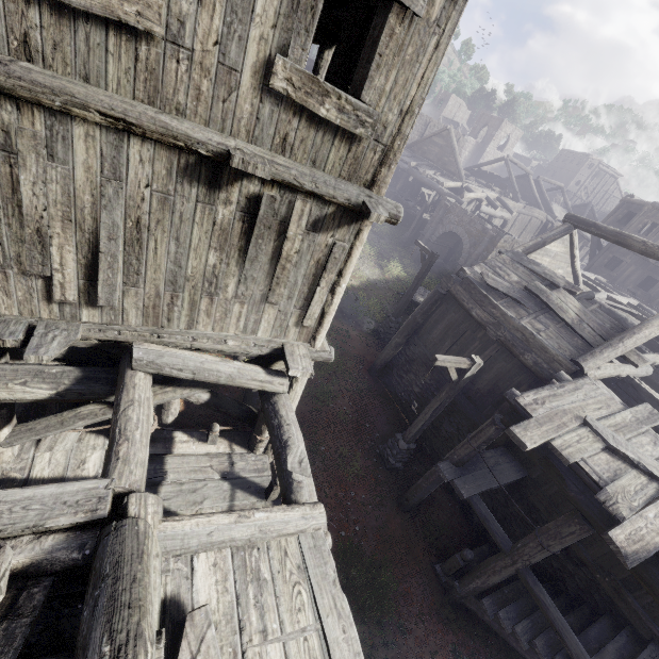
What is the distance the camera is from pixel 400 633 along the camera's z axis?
7.66m

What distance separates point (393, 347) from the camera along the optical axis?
13536mm

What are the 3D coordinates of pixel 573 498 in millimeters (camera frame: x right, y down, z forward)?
(4630, 3215, 6498)

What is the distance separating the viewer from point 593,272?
24889 mm

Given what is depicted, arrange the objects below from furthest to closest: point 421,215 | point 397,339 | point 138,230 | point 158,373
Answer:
point 421,215 > point 397,339 > point 158,373 > point 138,230

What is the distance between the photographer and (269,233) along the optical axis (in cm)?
467

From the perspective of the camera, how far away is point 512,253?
12.0m

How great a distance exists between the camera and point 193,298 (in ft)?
16.1

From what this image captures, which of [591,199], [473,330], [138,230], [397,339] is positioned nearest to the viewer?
[138,230]

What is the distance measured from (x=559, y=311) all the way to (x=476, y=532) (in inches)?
280

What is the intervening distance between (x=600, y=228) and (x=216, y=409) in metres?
13.8

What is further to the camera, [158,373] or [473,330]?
[473,330]

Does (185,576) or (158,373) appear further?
(158,373)

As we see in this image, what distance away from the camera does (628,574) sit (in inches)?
296

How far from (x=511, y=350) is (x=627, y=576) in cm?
552

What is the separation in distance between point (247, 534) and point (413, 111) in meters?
5.35

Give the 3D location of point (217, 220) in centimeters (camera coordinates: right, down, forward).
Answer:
(-143, -139, 434)

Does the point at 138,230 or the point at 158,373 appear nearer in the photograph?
the point at 138,230

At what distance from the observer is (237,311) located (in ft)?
17.5

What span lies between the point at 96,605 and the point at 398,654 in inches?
312

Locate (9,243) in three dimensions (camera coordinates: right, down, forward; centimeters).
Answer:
(-356, -96, 377)

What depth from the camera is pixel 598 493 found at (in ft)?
19.2

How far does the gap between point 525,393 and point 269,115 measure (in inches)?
287
